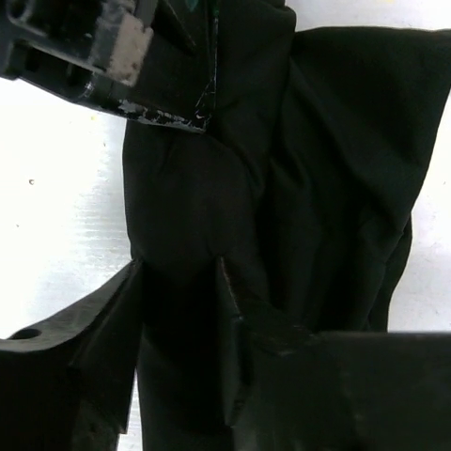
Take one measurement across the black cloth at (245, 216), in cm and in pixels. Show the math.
Physical size: about 13.0 cm
Edge pixels: (124, 172), (400, 274)
Size in the image = sqrt((400 - 124)^2 + (274 - 172)^2) = 294 px
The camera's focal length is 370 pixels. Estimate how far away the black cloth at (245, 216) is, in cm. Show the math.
Depth = focal length * physical size / size in the image = 370 * 13.0 / 294 = 16.4 cm
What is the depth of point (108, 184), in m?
0.178
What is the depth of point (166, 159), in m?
0.139
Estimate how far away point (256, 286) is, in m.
0.151
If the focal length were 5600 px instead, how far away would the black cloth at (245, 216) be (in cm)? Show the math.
Depth = focal length * physical size / size in the image = 5600 * 13.0 / 294 = 247.6 cm
